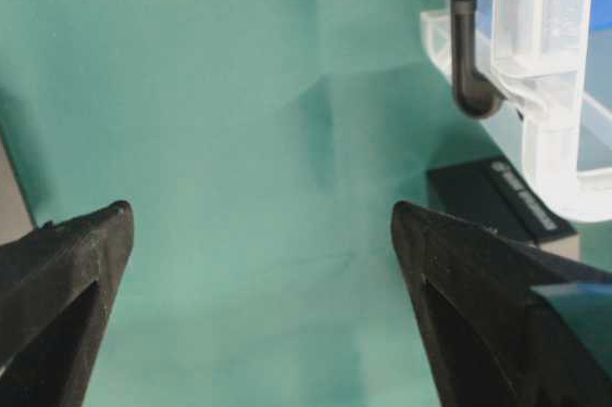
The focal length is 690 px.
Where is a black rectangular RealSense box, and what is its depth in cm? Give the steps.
Pixel: (485, 192)
Edge pixels: (435, 169), (569, 222)
Size in the image = sqrt((569 - 435)^2 + (222 - 169)^2) = 144 px
Physical size: about 8.4 cm
Depth = focal length * physical size / size in the image = 690 * 8.4 / 144 = 40.2 cm
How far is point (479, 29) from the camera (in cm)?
27.9
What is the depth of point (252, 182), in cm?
41.5
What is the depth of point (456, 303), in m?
0.121
